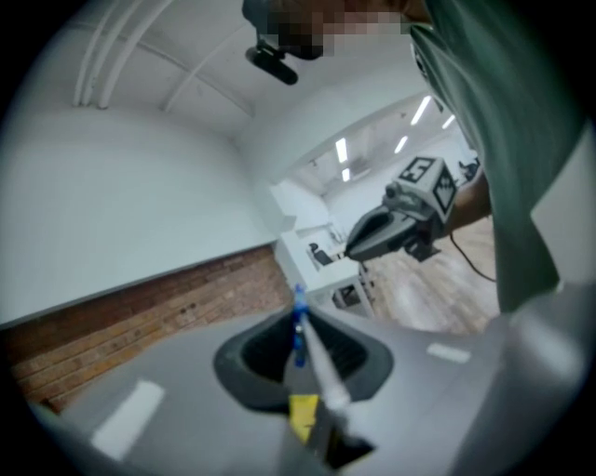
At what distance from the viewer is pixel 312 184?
473.5cm

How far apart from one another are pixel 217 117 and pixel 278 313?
85.07 inches

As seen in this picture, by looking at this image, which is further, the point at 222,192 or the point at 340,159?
the point at 340,159

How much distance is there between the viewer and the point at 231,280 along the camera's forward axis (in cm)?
96.3

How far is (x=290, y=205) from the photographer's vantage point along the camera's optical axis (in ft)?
5.845

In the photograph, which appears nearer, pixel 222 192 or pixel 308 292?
pixel 222 192

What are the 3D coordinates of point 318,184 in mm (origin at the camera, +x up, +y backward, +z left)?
(1992, -5042, -711)

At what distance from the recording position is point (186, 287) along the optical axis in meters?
0.664

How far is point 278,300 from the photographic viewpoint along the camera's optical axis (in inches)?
50.79

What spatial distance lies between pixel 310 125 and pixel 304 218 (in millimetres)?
1680

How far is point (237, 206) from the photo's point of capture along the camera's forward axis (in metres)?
1.218

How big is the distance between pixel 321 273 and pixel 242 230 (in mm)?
1096

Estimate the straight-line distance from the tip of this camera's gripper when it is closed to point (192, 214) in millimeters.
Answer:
998

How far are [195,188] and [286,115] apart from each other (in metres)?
1.397

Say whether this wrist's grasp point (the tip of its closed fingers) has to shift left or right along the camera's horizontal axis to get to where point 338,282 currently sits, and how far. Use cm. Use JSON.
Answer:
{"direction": "right", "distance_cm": 34.7}

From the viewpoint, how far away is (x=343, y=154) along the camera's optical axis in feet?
10.889

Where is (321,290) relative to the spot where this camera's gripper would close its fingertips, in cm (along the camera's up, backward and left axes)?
(-46.3, -120.1, -20.4)

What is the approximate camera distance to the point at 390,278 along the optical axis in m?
2.067

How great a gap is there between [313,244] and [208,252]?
1.882 m

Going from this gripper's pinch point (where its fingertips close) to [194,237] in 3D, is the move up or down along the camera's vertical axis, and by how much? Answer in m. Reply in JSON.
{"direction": "up", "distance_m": 0.054}

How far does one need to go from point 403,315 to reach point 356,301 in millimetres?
942

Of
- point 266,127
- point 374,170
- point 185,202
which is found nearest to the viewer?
point 185,202

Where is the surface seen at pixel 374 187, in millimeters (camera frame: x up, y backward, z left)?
(2030, -5093, -3006)

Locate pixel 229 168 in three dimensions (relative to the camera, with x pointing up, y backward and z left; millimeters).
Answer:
(762, -1366, 774)

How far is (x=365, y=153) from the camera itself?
14.404 ft

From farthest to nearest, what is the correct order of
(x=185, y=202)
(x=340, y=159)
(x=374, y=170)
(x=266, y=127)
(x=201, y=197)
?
(x=374, y=170)
(x=340, y=159)
(x=266, y=127)
(x=201, y=197)
(x=185, y=202)

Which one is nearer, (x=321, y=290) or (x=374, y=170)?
(x=321, y=290)
